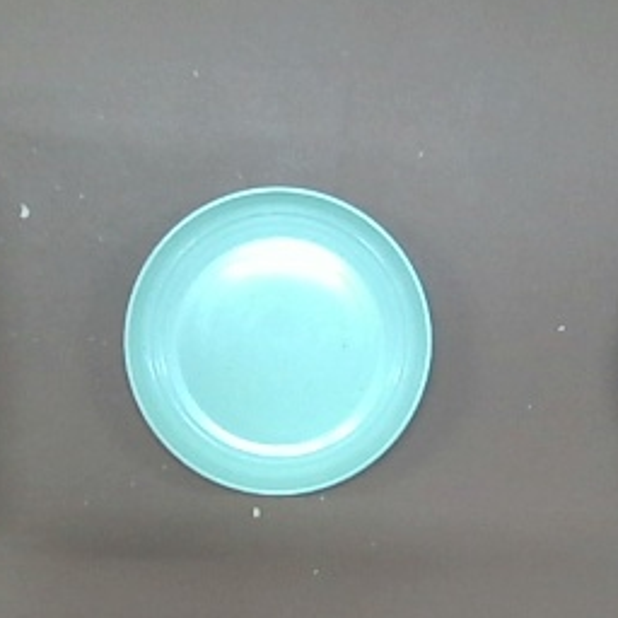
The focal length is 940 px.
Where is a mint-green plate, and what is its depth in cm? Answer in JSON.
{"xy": [281, 327], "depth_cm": 62.0}
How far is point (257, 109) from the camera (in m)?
0.610
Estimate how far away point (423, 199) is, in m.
0.617
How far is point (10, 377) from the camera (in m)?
0.633
